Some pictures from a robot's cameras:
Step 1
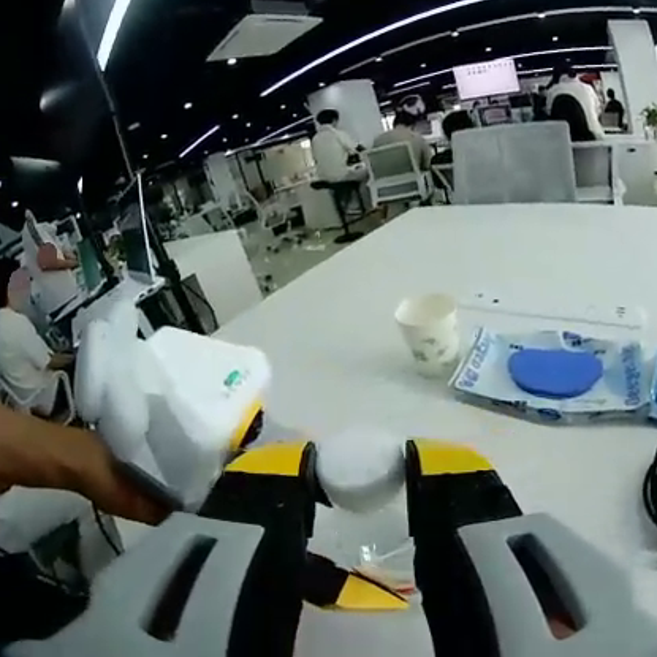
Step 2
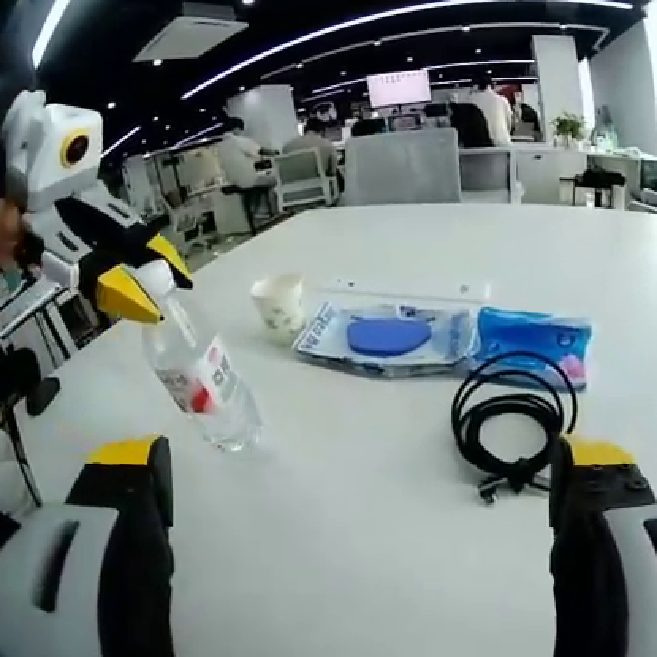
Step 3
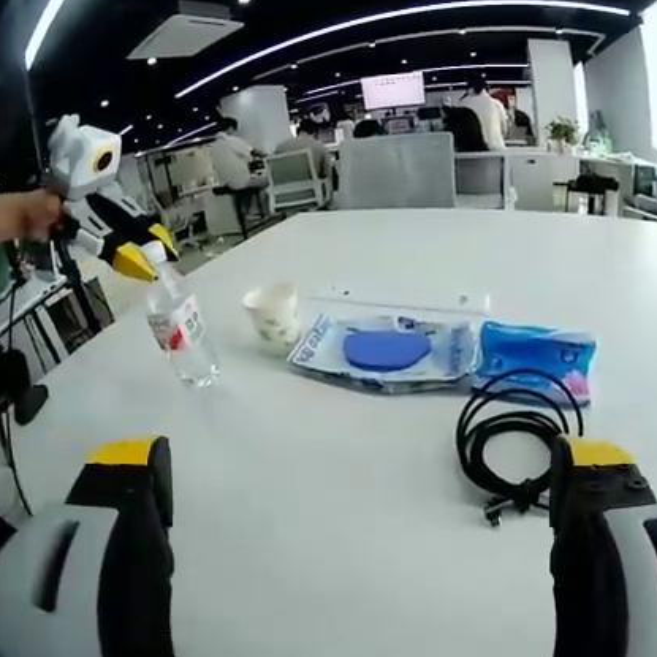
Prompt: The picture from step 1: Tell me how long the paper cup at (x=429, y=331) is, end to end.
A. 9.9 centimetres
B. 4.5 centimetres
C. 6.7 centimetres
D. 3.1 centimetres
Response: A

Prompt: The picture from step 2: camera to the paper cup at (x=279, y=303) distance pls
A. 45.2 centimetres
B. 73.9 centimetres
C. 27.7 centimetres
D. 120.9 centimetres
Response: A

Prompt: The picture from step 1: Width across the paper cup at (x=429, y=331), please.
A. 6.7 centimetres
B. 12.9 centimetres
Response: A

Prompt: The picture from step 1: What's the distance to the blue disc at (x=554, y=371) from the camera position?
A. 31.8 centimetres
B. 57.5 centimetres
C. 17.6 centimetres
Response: A

